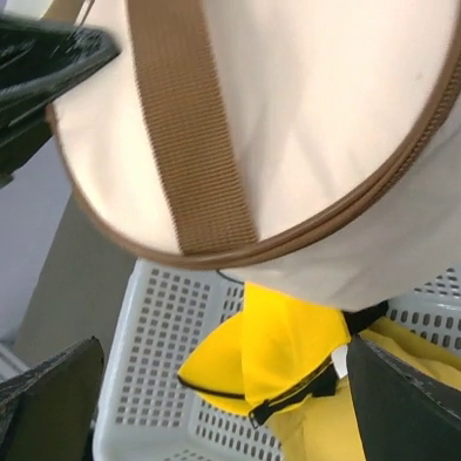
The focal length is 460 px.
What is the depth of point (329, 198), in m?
0.14
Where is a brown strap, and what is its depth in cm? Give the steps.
Location: (174, 61)
Edge pixels: (148, 132), (225, 114)
Apparent size = √((225 − 148)² + (132 − 114)²) = 79 px
Actual size ≈ 2.8 cm
Depth = focal length × actual size / apparent size = 460 × 2.8 / 79 = 16.3 cm
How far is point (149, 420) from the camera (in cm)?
48.6
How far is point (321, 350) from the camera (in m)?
0.38
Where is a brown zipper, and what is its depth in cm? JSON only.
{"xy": [327, 222], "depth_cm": 13.7}
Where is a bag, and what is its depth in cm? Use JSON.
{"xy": [302, 147], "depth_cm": 14.4}
